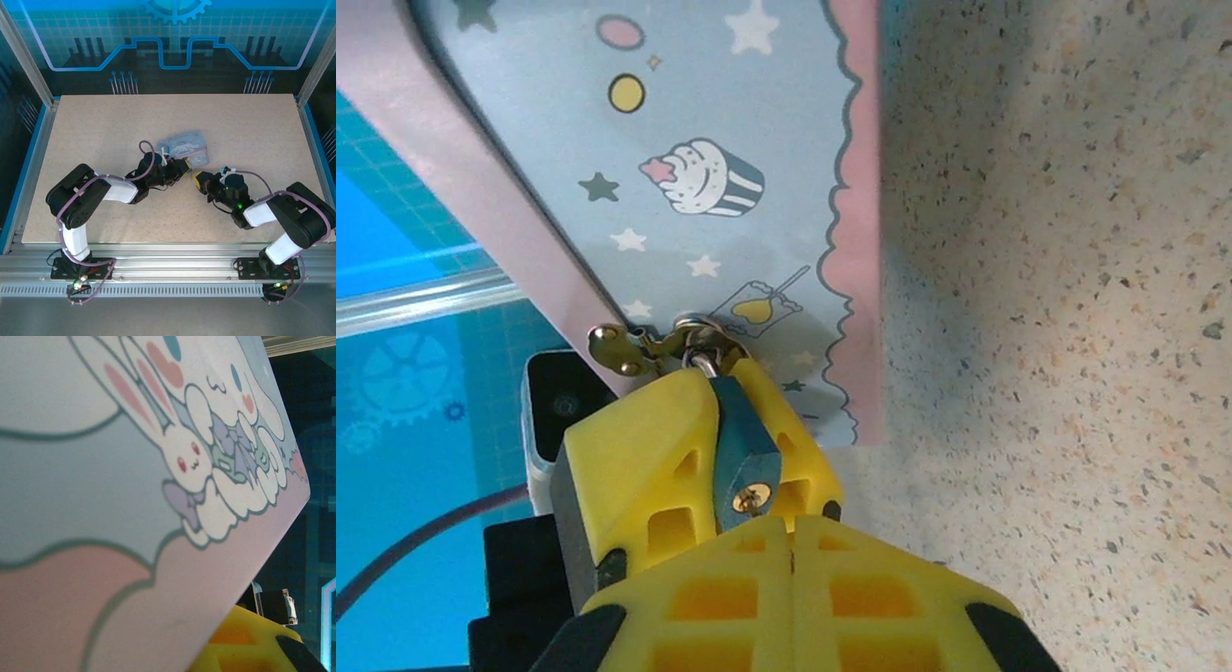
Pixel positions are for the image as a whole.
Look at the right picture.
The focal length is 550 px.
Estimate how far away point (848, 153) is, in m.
0.09
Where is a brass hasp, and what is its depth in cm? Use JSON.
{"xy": [637, 343], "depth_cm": 12.2}
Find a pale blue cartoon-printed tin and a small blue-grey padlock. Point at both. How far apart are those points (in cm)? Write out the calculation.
Pale blue cartoon-printed tin: pixel (715, 168), depth: about 8.7 cm
Small blue-grey padlock: pixel (740, 446), depth: about 10.3 cm
Gap in the image plane: about 4.7 cm
Depth gap = 10.3 - 8.7 = 1.6 cm
Distance = sqrt(gap in the image plane^2 + depth gap^2) = sqrt(4.7^2 + 1.6^2) = 5.0 cm
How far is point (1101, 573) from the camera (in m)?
0.15
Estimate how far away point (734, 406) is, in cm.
10.8
